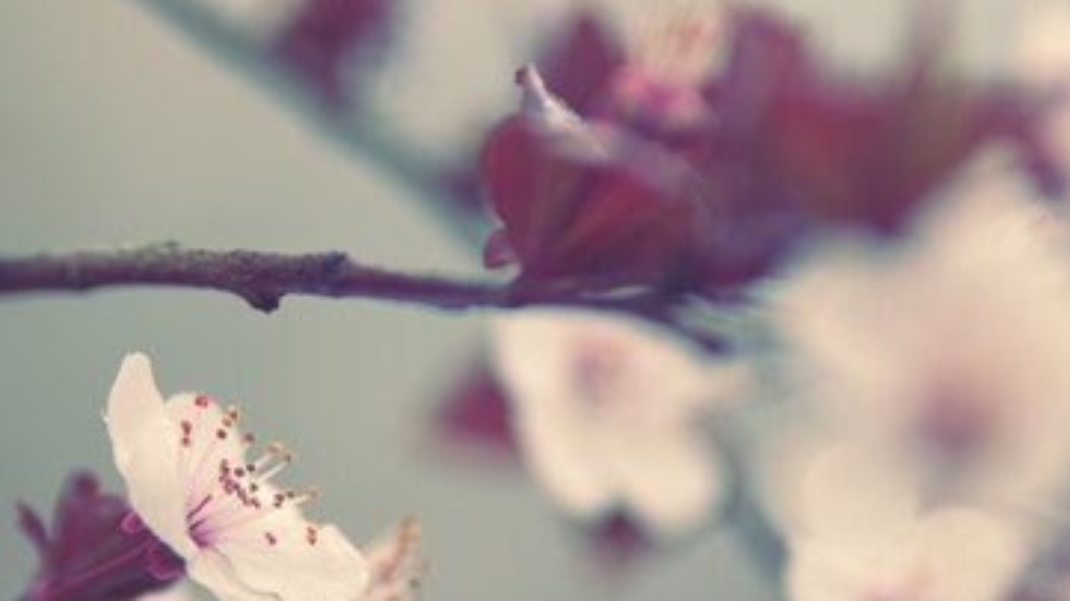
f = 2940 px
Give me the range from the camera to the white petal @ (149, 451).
15.6 cm or so.
